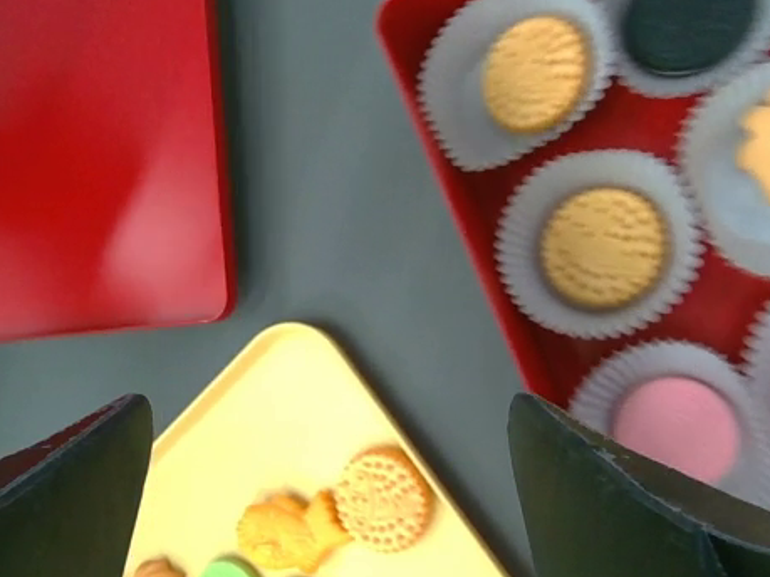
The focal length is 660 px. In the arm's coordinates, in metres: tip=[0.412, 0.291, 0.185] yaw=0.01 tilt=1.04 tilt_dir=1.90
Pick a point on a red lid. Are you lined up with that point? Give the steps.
Red lid: at (78, 113)
Where the gripper would land if it went straight down: (504, 395)
Gap right in the picture ≈ -0.232 m
Gap up in the picture ≈ 0.157 m
Picture right, in the arm's axes = (cos(yaw), sin(yaw)) = (cos(0.01), sin(0.01)) = (1.000, 0.010)
Picture up, in the arm's axes = (-sin(yaw), cos(yaw)) = (-0.010, 1.000)
Move = gap right · picture right + gap up · picture up = -0.232 · (1.000, 0.010) + 0.157 · (-0.010, 1.000) = (-0.234, 0.155) m
New position = tip + move = (0.412, 0.291) + (-0.234, 0.155) = (0.178, 0.446) m
Distance to move = √((-0.234)² + 0.155²) = 0.281 m
Lined up (within 0.02 m)? 0.281 ≥ 0.02, so no
